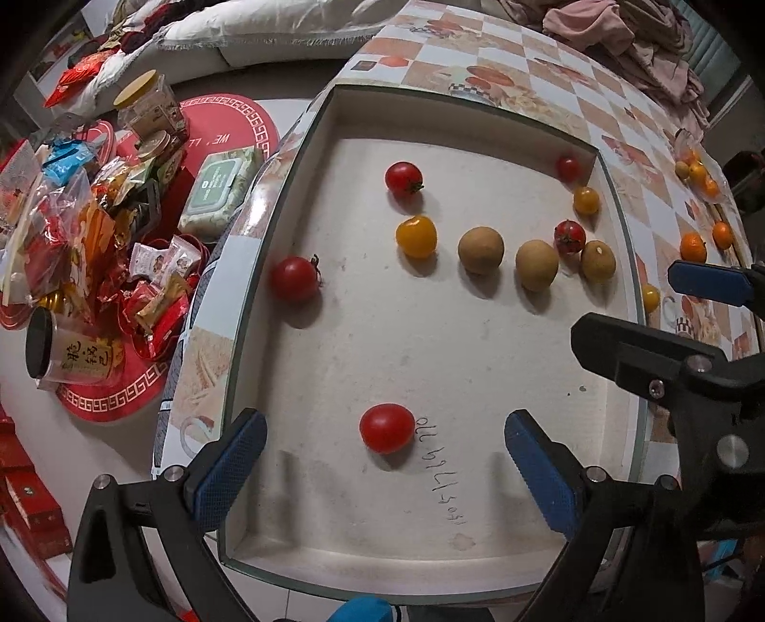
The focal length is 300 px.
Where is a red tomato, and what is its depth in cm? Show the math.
Pixel: (386, 426)
Edges: (361, 436), (414, 419)
Span in the image = √((414 − 361)² + (436 − 419)²) = 56 px
True span ≈ 2.4 cm
Depth = focal length × true span / span in the image = 300 × 2.4 / 56 = 12.9 cm
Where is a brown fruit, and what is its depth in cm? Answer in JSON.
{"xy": [482, 247], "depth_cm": 13.5}
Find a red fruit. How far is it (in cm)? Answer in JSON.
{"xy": [569, 234], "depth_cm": 14.7}
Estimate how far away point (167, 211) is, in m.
0.322
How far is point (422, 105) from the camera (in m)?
0.162
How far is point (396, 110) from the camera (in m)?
0.169
